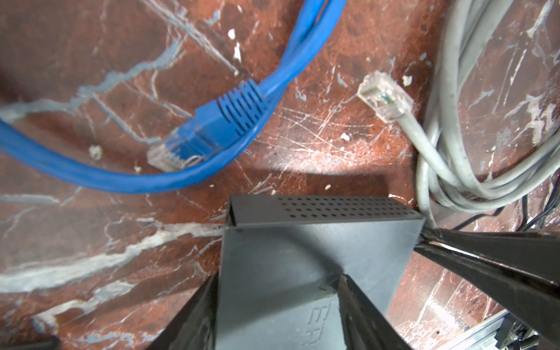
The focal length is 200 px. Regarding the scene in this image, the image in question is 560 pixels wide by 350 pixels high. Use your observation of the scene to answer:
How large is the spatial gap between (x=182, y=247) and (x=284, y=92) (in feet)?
0.257

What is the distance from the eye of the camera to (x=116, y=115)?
66 millimetres

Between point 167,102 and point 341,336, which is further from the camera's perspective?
point 341,336

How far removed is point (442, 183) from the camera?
0.131 metres

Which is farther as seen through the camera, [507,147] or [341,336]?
[507,147]

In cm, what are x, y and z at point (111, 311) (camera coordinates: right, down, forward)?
(-7.5, 5.8, 8.8)

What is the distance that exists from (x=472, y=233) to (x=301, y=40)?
0.449 ft

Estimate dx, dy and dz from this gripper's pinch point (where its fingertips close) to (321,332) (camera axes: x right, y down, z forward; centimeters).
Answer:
(2.3, 2.6, 0.8)

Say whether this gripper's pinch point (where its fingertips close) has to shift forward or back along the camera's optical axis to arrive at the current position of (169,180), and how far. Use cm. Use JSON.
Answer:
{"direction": "back", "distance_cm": 2.6}

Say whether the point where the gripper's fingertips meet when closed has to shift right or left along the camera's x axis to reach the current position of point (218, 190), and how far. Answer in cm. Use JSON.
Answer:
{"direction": "left", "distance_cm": 2.6}

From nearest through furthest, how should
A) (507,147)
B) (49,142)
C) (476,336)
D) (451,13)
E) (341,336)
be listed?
(49,142)
(451,13)
(341,336)
(507,147)
(476,336)

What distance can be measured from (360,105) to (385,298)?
101 millimetres

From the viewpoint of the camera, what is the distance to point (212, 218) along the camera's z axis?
0.090 m

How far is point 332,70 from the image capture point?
0.281ft

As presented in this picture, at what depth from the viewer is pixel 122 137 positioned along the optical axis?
69mm

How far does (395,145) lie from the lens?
112 mm

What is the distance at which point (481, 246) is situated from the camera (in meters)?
0.104

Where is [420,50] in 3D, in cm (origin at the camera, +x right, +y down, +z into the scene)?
(7.0, -5.7, 9.7)

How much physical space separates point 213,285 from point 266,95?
0.078 metres

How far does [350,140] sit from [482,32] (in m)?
0.069

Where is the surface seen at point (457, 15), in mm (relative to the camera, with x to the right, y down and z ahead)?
(78, -65, 85)

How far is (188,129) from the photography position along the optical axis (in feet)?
0.208

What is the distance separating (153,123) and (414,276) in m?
0.213

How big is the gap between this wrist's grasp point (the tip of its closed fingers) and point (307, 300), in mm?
15

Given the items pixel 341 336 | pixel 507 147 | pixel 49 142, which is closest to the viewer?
pixel 49 142

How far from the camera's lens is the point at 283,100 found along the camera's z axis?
0.272 feet
